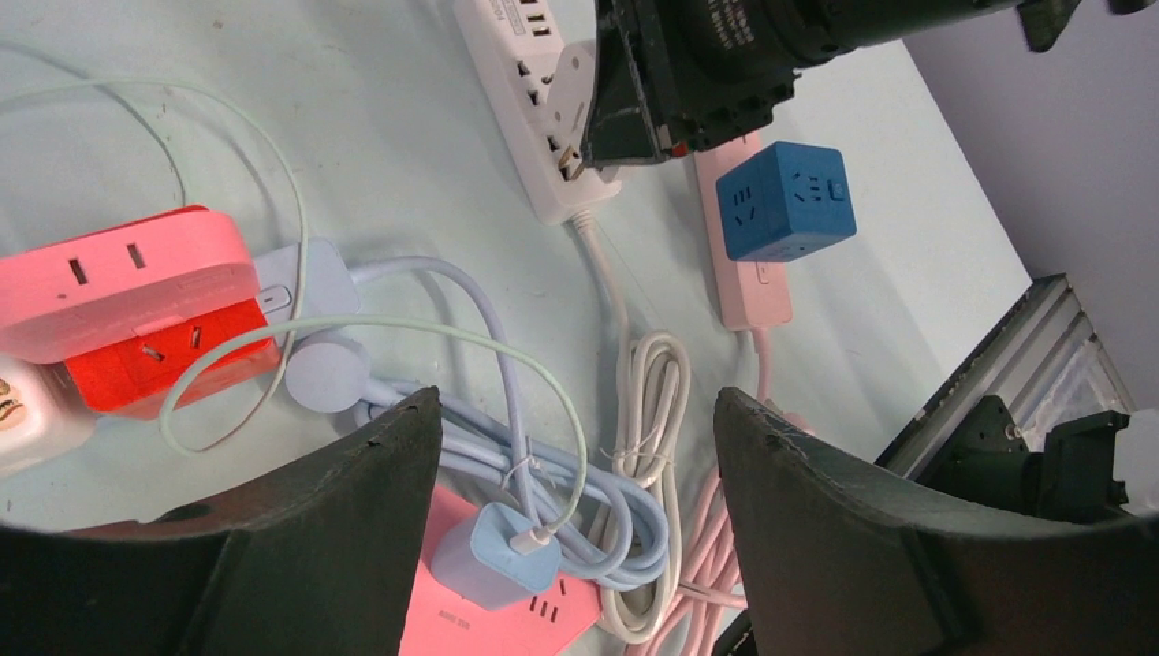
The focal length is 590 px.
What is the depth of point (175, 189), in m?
0.288
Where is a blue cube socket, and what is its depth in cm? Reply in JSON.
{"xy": [782, 194], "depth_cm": 35.4}
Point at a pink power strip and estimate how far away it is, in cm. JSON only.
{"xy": [529, 629], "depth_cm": 28.2}
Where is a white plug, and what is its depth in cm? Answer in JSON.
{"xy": [537, 74], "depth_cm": 35.9}
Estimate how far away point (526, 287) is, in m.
0.360
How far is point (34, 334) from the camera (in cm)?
15.4
